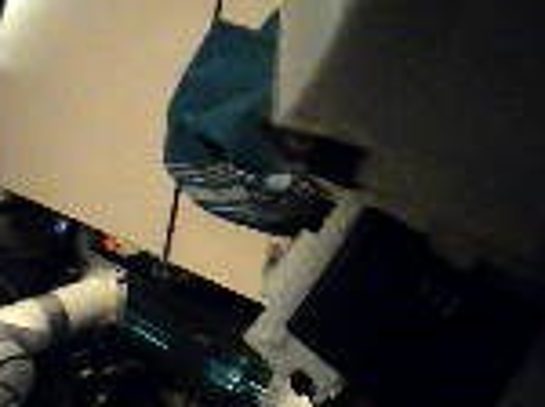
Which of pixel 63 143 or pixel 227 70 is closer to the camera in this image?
pixel 227 70

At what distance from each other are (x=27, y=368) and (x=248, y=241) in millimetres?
367

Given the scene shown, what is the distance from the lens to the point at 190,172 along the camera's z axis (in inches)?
13.34

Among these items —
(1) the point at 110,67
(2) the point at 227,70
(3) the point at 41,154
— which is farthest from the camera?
(3) the point at 41,154

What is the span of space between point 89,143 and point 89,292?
0.291 metres

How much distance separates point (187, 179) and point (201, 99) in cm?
9.9

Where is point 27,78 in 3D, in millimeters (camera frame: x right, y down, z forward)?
(-569, -373, 512)

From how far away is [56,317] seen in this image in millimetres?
348

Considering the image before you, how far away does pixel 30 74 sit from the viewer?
0.508 m

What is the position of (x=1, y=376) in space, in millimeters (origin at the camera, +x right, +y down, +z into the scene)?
(-337, 199, 187)

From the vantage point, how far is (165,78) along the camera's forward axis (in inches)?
15.15

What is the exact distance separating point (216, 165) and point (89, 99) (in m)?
0.333

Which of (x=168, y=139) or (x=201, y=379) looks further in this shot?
(x=201, y=379)

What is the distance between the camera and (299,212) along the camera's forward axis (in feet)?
0.825

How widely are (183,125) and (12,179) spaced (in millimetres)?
627

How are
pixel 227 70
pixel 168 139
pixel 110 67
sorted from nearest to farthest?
pixel 227 70, pixel 168 139, pixel 110 67

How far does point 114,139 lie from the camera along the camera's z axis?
418 mm

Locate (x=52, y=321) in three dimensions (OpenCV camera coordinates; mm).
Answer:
(-370, 184, 338)

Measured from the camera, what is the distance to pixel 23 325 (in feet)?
0.949

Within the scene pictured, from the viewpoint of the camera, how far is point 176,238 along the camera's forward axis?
392mm

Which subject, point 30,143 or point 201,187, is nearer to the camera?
point 201,187

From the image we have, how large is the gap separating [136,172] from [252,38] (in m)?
0.257

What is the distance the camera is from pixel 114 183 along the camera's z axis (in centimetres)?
42.1
